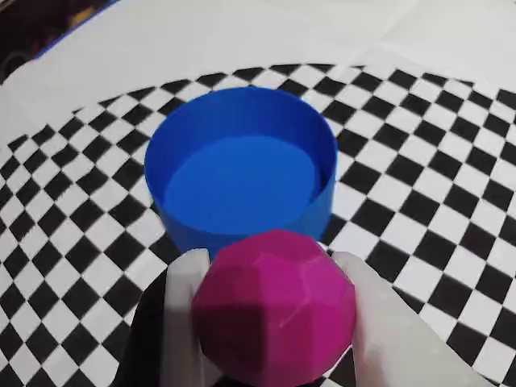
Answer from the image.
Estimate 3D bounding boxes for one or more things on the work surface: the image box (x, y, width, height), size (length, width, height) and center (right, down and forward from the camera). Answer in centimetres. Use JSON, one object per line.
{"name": "blue round container", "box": [144, 87, 192, 172], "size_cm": [10.2, 10.0, 4.0], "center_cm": [-0.9, -0.9, 24.6]}

